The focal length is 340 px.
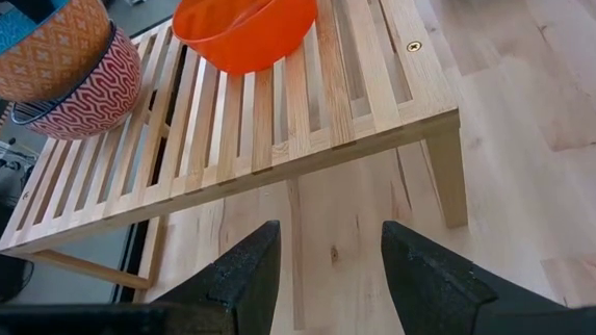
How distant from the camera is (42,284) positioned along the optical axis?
74.73 inches

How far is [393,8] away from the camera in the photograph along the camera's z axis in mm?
235

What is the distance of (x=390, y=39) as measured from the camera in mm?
223

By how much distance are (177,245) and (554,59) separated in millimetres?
485

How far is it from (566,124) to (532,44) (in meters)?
0.112

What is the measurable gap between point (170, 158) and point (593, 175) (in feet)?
1.135

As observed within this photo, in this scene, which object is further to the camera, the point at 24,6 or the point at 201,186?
the point at 24,6

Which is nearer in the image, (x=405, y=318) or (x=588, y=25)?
(x=405, y=318)

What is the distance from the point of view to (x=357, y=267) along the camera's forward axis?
32.4 centimetres

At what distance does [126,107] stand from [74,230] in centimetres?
11.1

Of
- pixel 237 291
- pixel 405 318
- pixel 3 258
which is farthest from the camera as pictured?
pixel 3 258

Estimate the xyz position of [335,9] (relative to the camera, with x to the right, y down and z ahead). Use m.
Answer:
(0.029, -0.123, 0.265)

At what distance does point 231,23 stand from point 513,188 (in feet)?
0.969

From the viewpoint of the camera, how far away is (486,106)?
0.350 m

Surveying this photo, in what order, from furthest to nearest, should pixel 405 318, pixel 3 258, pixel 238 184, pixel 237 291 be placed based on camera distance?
pixel 3 258
pixel 238 184
pixel 405 318
pixel 237 291

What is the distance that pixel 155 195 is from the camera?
0.245m

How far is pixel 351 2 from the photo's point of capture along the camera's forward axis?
257 mm

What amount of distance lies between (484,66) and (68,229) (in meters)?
0.441

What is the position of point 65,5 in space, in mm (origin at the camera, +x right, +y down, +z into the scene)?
(-166, -115, 242)

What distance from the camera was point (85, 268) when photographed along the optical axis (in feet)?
1.082

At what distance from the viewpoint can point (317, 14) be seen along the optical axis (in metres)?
0.265

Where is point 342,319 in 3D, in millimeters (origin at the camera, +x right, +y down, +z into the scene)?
(41, 140, 306)

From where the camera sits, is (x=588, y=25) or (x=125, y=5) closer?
(x=588, y=25)
